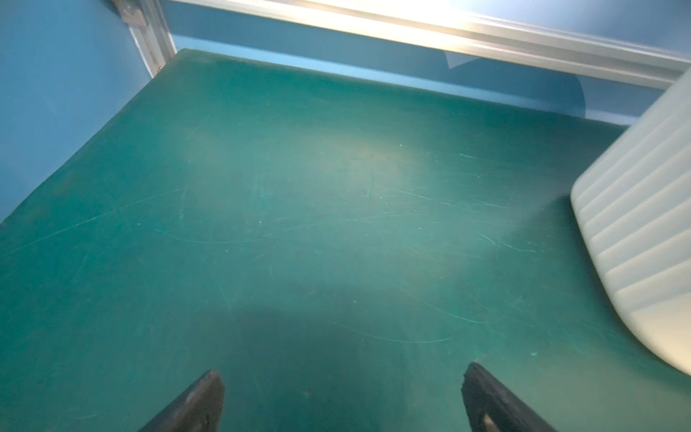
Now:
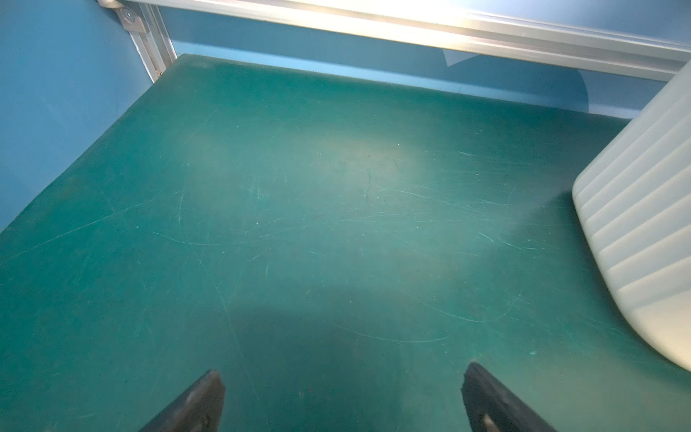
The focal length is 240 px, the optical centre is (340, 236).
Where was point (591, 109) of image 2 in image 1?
[587, 115]
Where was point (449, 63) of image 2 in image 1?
[451, 65]
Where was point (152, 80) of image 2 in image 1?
[151, 75]
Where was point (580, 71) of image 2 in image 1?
[578, 77]
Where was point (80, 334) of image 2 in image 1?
[81, 332]
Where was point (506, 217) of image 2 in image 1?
[507, 220]
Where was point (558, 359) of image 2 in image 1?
[558, 360]
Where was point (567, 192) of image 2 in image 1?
[565, 196]
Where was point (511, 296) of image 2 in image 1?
[513, 298]
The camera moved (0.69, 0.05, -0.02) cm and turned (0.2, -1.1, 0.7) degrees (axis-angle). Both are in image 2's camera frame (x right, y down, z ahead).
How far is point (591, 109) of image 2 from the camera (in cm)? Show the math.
Match in image 1: (587, 115)
Lens distortion: small, but non-square pixels can throw off triangulation
Depth by eye: about 36.3 cm
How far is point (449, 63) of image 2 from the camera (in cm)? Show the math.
Match in image 1: (451, 65)
Lens distortion: small, but non-square pixels can throw off triangulation
Depth by eye: about 33.1 cm
